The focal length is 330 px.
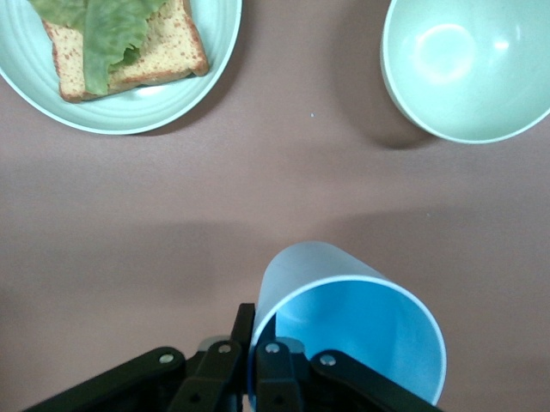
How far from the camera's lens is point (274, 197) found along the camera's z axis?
0.293m

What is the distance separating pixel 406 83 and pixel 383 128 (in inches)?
1.52

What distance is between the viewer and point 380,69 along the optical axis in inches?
10.71

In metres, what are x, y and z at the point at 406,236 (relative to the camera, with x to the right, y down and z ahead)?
(0.116, 0.024, 0.299)

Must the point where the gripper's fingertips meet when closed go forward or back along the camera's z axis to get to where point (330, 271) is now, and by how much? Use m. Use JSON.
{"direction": "back", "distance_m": 0.035}

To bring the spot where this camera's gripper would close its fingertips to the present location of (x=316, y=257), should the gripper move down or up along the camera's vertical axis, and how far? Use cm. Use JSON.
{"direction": "up", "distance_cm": 3.9}

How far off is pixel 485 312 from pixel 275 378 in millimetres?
298

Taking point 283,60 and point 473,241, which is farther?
point 473,241

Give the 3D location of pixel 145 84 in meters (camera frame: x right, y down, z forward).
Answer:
(-0.105, -0.099, 0.263)

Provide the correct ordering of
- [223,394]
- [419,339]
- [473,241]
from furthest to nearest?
[473,241]
[419,339]
[223,394]

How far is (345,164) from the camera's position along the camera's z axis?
0.287 metres

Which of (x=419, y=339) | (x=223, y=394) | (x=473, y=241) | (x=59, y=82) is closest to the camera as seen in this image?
(x=223, y=394)

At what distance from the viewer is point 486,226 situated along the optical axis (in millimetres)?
297

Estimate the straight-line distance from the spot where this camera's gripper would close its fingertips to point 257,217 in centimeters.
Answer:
14.3

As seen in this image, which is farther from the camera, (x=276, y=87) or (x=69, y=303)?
(x=69, y=303)

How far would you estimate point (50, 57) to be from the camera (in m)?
0.263

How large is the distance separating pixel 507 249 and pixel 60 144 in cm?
40.7

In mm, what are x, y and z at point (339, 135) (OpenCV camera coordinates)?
(52, -63, 282)

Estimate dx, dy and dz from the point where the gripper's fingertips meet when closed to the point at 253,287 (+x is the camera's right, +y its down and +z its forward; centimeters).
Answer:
(-1.2, 0.9, 14.4)

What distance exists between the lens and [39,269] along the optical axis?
305mm

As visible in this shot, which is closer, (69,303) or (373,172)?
(373,172)

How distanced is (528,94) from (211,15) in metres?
0.243

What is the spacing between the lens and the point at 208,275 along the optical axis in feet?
1.005

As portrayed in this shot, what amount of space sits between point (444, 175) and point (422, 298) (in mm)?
116

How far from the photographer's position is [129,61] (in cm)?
24.5

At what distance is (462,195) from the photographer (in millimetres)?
292

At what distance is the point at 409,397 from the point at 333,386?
0.073ft
